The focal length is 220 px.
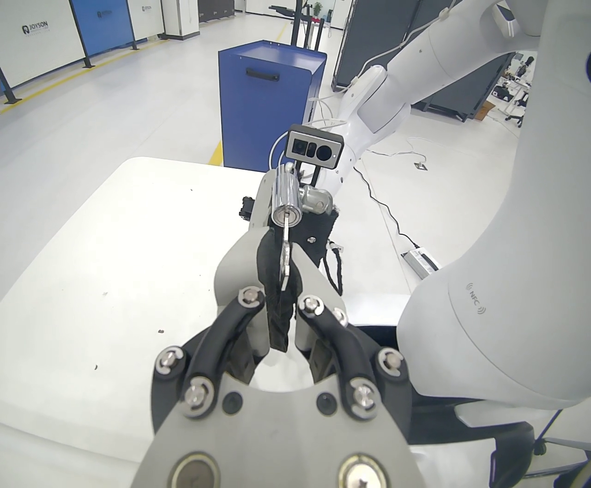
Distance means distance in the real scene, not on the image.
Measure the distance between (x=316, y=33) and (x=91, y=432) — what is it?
17.920 feet

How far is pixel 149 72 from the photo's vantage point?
10.005ft

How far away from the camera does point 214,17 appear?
529.0cm

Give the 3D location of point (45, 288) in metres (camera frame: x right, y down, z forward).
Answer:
(-0.439, 0.076, 0.379)

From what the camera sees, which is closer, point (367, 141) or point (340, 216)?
point (367, 141)

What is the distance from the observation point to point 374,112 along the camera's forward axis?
0.40 metres

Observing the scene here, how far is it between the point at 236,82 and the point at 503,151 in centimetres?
404.1

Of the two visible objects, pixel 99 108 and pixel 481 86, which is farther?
pixel 481 86

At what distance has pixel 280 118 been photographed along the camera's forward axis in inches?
39.71

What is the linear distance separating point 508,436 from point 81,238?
3.882ft

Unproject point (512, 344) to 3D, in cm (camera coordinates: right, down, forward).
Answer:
(24.0, 10.2, 21.2)

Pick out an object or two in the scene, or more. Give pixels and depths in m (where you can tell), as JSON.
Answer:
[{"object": "black strap", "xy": [338, 266]}, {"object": "blue cabinet", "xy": [263, 106], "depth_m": 0.991}, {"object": "silver key", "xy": [286, 259], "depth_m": 0.121}, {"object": "chrome cylinder lock", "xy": [287, 198], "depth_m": 0.147}]

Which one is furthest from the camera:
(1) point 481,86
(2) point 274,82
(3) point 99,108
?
(1) point 481,86

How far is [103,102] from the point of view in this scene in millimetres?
2248

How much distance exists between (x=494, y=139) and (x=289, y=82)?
424.2 centimetres

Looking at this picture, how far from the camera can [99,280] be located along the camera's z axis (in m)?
0.41

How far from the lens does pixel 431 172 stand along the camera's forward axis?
224.5cm

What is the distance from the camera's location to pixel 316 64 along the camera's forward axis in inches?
39.28
